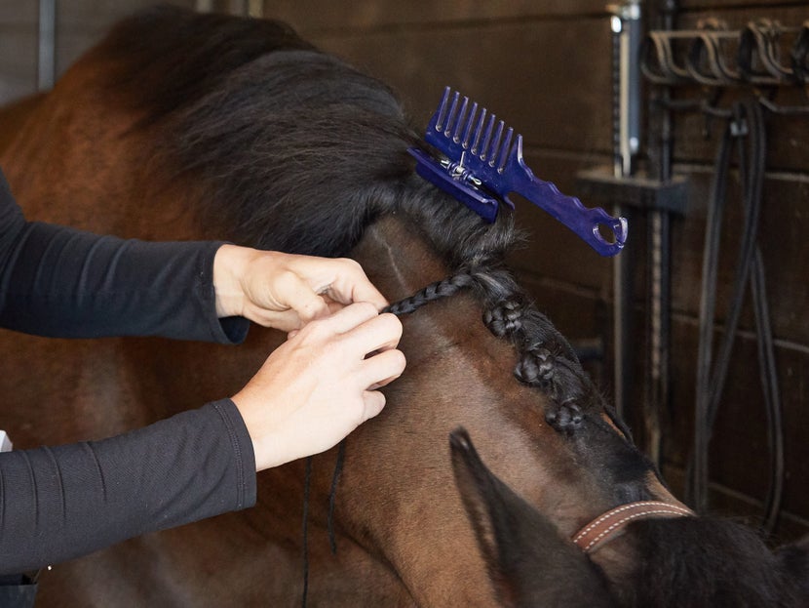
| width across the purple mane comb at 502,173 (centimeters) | 8.0 |
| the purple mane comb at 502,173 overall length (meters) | 0.206 |
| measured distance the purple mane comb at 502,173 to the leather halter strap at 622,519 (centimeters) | 34.5 |
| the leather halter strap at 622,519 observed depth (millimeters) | 1167 |
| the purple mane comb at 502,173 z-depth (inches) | 52.8 |
